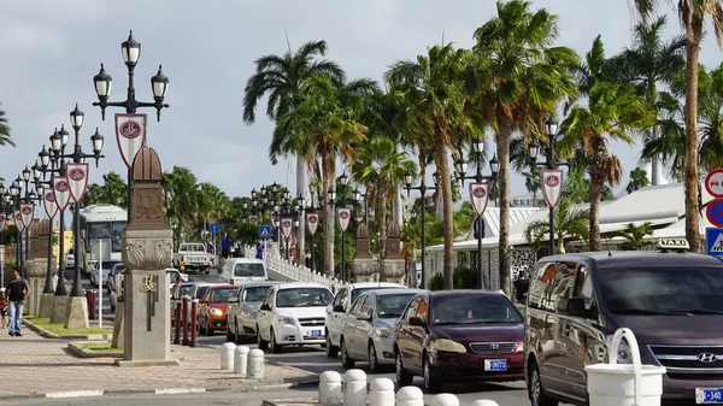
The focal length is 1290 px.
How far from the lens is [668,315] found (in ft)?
41.9

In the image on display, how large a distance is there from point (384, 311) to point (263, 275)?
32891 mm

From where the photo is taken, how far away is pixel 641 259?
13727 mm

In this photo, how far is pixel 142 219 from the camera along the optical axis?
23203 millimetres

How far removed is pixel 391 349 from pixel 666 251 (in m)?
7.47

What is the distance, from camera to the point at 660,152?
4131cm

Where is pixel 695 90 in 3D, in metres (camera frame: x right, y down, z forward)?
(7.36, -2.47, 28.34)

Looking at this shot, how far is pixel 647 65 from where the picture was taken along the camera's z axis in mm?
74438

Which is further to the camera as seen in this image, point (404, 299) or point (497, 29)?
point (497, 29)

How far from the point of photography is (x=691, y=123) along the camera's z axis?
27953mm

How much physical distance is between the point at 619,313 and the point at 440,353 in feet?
17.1

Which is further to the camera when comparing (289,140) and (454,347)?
(289,140)

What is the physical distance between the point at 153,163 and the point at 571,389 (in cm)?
1213

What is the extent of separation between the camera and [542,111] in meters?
41.2

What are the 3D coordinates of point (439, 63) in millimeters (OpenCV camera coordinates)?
(2719, -4890, 45062)

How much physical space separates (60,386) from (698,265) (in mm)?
9814

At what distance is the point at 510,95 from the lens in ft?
131

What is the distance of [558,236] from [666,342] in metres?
36.7

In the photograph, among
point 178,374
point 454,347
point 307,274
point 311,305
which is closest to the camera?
point 454,347

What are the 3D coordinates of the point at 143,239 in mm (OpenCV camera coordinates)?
(-3892, 647, 23047)

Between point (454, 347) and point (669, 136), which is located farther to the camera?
point (669, 136)

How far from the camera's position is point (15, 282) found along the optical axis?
34000 millimetres

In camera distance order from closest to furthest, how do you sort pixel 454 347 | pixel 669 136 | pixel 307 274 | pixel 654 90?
pixel 454 347
pixel 669 136
pixel 307 274
pixel 654 90
